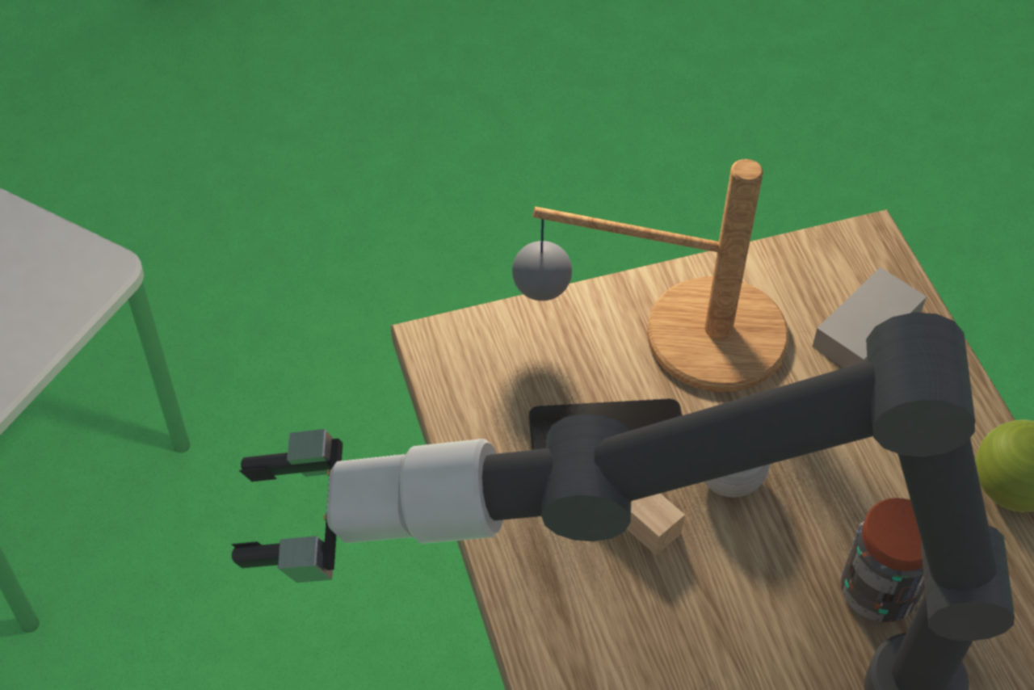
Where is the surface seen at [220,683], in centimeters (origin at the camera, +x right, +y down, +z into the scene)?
(-44.4, 50.8, 230.3)

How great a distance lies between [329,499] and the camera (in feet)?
3.601

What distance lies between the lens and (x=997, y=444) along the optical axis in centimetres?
136.3

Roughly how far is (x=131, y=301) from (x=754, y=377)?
110.5 cm

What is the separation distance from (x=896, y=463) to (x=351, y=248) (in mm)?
1572

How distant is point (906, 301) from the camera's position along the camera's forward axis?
4.947ft

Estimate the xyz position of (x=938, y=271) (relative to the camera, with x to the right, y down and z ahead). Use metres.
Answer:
(0.769, -0.133, 2.804)

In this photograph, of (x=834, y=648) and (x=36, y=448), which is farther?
(x=36, y=448)

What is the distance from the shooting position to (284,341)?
269.6cm

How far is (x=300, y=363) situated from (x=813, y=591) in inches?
58.08

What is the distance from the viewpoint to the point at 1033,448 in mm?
1348

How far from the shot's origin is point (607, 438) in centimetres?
105.2

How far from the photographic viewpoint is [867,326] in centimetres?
148.9

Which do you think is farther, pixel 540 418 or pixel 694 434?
pixel 540 418

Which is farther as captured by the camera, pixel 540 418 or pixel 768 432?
pixel 540 418

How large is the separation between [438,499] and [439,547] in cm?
140.5

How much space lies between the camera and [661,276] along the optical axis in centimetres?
156.4
